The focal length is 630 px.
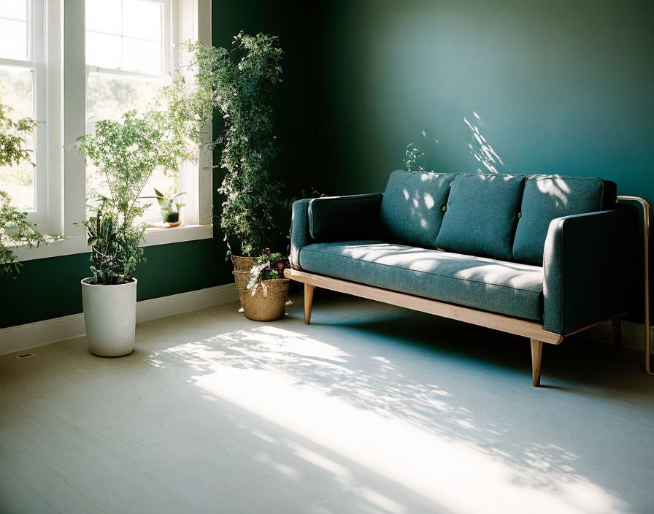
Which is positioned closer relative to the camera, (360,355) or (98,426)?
(98,426)

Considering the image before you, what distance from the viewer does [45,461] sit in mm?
2215

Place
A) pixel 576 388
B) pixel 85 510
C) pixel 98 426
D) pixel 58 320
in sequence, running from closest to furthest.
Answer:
1. pixel 85 510
2. pixel 98 426
3. pixel 576 388
4. pixel 58 320

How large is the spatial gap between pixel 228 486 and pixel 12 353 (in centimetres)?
190

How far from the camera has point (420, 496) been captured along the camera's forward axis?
2.01 m

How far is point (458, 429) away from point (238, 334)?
1.65 meters

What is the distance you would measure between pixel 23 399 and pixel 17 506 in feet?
2.96

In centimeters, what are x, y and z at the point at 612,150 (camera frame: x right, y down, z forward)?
(160, -60, 355)

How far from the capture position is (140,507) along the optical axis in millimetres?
1932

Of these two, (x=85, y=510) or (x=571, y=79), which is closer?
(x=85, y=510)

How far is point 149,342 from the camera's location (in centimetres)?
358

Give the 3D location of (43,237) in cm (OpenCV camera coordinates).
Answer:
(-150, -10, 336)

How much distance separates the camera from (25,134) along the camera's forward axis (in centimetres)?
338

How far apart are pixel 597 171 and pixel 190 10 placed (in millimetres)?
2736

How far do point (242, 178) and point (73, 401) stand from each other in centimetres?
180

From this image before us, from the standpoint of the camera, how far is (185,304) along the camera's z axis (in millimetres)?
4285

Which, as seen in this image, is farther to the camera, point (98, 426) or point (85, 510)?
point (98, 426)

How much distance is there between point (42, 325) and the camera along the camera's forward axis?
11.5ft

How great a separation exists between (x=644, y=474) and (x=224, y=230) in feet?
9.99

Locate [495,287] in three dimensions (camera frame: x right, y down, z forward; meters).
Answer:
(0.80, 0.14, 2.99)

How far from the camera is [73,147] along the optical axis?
3551 millimetres

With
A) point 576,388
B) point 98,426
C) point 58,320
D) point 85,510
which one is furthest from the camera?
point 58,320

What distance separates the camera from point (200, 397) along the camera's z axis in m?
2.79
